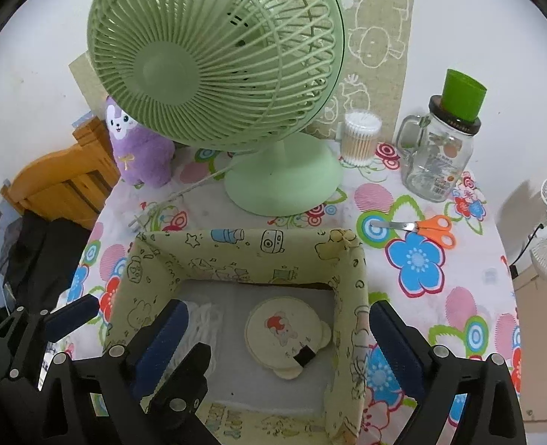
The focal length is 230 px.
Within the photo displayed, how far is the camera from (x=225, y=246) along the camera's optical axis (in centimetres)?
17.9

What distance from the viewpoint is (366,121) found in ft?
0.947

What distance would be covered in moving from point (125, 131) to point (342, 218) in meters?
0.353

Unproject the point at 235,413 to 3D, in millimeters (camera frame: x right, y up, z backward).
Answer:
(-32, -153, -138)

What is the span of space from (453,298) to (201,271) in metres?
0.286

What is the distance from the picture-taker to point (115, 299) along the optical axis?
154 mm

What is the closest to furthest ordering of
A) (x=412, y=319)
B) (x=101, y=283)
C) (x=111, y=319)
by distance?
(x=111, y=319)
(x=412, y=319)
(x=101, y=283)

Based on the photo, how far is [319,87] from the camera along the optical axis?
0.441ft

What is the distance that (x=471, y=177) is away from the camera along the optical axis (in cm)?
30.1

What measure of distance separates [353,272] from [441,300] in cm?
15.8

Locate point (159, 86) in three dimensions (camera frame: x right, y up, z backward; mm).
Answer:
(-77, 94, -123)

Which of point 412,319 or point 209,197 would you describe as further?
point 209,197

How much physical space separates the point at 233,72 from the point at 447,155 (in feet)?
0.832

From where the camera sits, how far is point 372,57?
0.834 ft

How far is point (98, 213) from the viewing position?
642 millimetres

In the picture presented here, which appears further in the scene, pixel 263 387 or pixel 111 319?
pixel 263 387

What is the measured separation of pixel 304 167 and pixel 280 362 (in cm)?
24.6

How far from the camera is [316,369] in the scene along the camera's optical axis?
0.595 ft

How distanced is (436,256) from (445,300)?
0.059 m

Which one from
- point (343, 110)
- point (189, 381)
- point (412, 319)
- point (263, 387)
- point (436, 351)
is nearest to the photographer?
point (436, 351)

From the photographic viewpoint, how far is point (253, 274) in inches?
8.27

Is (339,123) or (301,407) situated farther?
(339,123)

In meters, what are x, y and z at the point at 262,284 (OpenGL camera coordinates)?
(-0.012, -0.066, -0.241)
